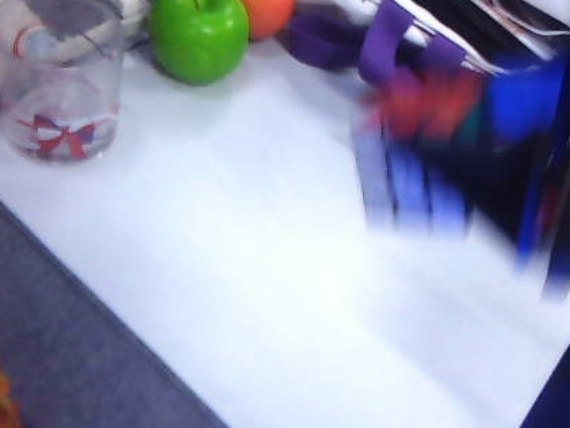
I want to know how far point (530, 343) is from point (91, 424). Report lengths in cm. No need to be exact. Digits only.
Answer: 30
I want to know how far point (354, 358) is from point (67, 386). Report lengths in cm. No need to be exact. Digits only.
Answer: 17
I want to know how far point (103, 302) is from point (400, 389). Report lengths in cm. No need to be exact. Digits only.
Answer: 19
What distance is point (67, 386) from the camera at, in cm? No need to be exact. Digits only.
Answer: 33
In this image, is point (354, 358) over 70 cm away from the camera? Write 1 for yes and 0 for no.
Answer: 0
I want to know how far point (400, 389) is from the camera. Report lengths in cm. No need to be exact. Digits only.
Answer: 39
